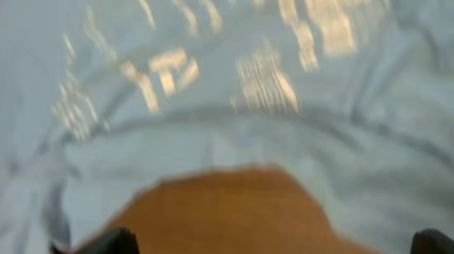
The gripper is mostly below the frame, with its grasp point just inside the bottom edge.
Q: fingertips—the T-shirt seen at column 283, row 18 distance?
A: 10.4 in
